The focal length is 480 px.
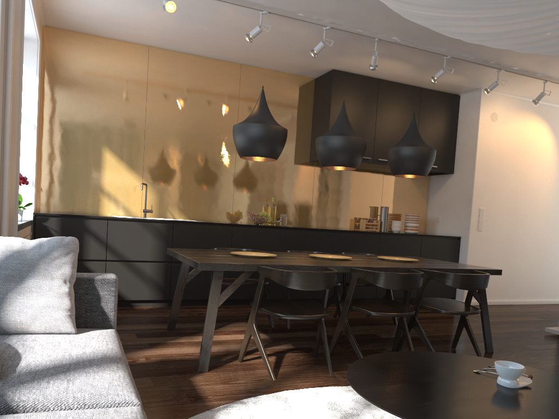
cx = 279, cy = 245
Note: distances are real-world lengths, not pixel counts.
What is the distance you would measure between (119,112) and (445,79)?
3.84 metres

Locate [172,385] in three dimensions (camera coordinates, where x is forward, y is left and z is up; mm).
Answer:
(2720, 604, -787)

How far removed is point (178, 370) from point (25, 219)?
2602mm

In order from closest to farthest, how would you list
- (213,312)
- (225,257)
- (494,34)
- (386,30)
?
(494,34) < (213,312) < (225,257) < (386,30)

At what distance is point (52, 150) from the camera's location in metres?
5.04

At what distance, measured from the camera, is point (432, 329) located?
15.3 feet

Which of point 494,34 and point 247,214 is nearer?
point 494,34

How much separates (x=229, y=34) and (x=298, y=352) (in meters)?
3.24

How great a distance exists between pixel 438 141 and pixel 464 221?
1124 millimetres

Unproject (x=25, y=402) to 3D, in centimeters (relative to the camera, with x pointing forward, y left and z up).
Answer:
(135, 71, -44)

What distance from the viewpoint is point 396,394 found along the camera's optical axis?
1.45 meters

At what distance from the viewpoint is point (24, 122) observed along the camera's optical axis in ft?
14.8

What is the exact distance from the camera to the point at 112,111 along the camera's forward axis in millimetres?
5245

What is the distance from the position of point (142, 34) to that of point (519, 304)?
5.85 m

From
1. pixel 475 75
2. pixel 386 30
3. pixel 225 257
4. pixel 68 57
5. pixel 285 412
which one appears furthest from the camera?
pixel 475 75

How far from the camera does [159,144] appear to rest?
5465mm

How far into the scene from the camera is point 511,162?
6441 millimetres

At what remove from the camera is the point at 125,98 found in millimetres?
5289

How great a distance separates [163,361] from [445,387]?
2064 mm

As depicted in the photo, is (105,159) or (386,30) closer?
(386,30)

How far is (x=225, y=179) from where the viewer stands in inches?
228

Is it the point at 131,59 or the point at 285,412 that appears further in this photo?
the point at 131,59

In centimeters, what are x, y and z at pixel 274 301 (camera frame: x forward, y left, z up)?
(330, 3, -38)
